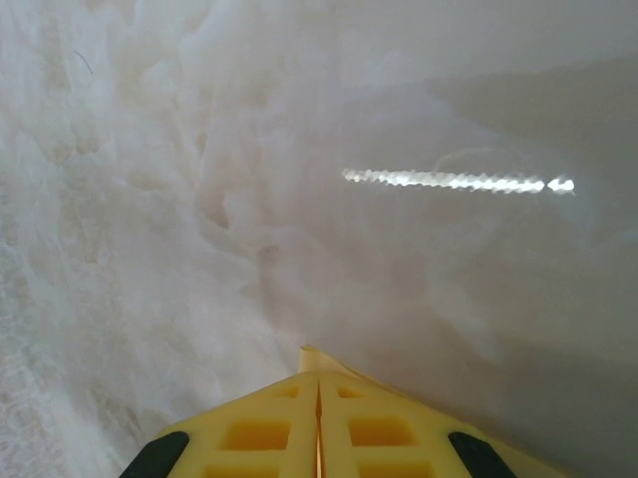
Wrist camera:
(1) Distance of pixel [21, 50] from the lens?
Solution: About 15.8 cm from the camera.
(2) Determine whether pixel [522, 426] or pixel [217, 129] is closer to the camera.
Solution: The closer one is pixel [522, 426].
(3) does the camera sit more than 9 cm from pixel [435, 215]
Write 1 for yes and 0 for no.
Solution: 0
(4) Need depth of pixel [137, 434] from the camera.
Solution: I'd estimate 16.8 cm.
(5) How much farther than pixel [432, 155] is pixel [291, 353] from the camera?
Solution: 3.1 cm behind.
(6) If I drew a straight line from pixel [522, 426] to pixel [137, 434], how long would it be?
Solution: That's roughly 16.1 cm.
